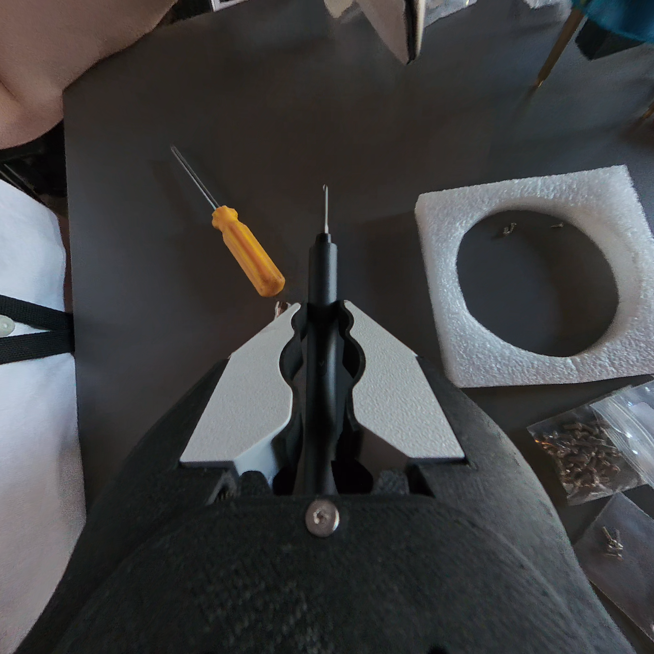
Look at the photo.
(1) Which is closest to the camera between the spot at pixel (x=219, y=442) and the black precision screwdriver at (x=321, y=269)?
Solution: The spot at pixel (x=219, y=442)
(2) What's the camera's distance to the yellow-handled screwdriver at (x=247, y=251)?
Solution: 16.8 cm
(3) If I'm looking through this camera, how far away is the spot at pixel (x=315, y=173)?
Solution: 19.6 cm
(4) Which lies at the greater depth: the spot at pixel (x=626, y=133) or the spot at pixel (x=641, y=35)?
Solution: The spot at pixel (x=626, y=133)
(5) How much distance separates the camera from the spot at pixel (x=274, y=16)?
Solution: 23.8 cm
